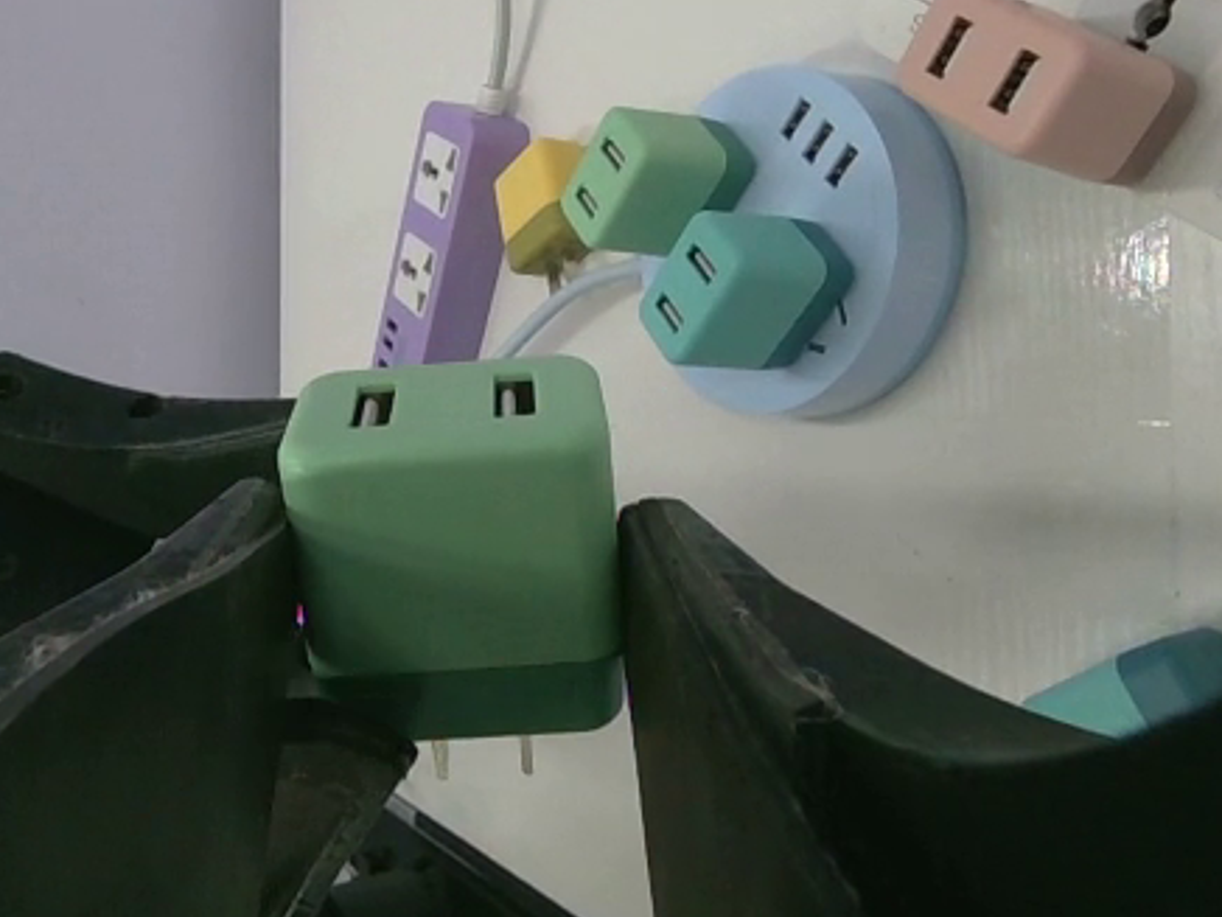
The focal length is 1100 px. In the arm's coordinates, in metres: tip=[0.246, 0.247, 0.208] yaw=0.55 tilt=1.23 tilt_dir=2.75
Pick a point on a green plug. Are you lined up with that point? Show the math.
Green plug: pixel (447, 528)
Where the gripper would land if it went straight down: (1213, 461)
Gap right in the image ≈ 0.019 m, ignoring height (the point only appears left of the landing spot because of the viewpoint)
Gap up in the image ≈ 0.002 m
Image right, in the arm's axes = (cos(yaw), sin(yaw)) = (cos(0.55), sin(0.55)) = (0.853, 0.523)
Image up, in the arm's axes = (-sin(yaw), cos(yaw)) = (-0.523, 0.853)
Move = gap right × image right + gap up × image up = 0.019 × (0.853, 0.523) + 0.002 × (-0.523, 0.853) = (0.015, 0.012) m
New position = tip + move = (0.246, 0.247) + (0.015, 0.012) = (0.261, 0.259) m
Length of the move = √(0.015² + 0.012²) = 0.019 m
Lined up (within 0.02 m)? 0.019 < 0.02, so yes
